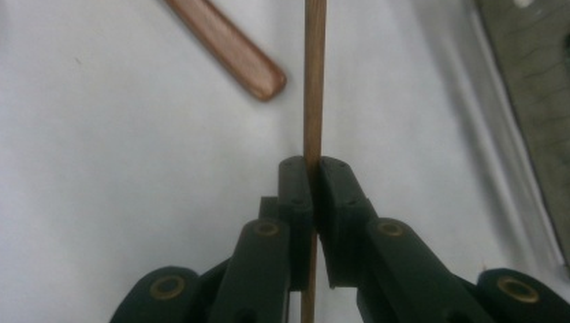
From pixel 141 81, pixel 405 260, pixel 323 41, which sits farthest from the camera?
pixel 141 81

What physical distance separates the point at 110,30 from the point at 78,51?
0.015 metres

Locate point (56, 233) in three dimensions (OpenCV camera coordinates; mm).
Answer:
(-97, 30, 125)

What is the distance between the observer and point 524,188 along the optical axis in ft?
0.441

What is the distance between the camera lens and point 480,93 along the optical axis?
0.130 meters

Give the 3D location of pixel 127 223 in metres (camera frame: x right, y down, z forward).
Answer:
(-0.067, 0.026, 0.126)

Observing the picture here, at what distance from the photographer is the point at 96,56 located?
120 millimetres

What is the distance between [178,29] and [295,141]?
0.219 feet

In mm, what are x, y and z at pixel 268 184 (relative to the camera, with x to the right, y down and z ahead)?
(-7, 10, 128)

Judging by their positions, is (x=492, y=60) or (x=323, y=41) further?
(x=492, y=60)

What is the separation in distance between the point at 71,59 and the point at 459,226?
18.1cm

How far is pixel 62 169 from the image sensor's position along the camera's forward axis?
12.3 centimetres

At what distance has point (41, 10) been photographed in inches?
4.62

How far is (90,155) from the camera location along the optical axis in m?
0.123

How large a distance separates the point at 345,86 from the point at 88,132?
109 mm

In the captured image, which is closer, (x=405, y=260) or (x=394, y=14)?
(x=405, y=260)

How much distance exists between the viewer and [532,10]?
10.3cm

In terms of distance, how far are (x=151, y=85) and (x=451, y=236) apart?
0.483 feet

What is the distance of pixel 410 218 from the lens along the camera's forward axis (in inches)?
5.24

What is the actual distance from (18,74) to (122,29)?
0.045 metres

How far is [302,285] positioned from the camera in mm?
71

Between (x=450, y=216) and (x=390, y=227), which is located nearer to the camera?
(x=390, y=227)

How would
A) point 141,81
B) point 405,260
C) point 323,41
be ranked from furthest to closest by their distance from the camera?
point 141,81, point 323,41, point 405,260
